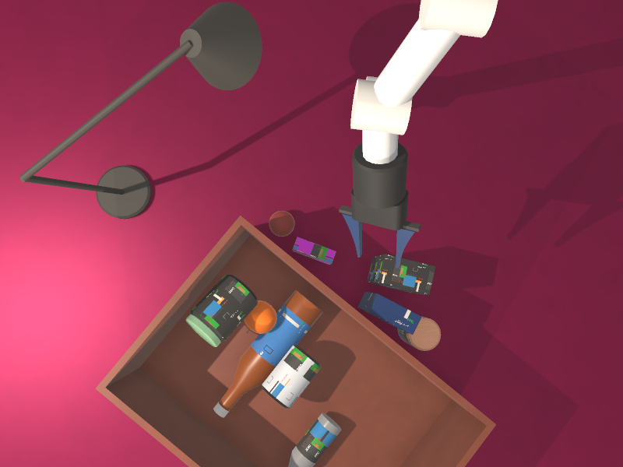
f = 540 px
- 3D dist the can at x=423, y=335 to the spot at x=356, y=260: 23.0 cm
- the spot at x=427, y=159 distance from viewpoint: 124.0 cm
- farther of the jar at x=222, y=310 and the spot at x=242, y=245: the spot at x=242, y=245
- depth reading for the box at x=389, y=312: 101.9 cm
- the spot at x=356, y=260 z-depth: 121.5 cm
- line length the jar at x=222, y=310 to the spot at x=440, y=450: 51.1 cm
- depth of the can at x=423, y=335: 108.5 cm
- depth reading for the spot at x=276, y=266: 120.5 cm
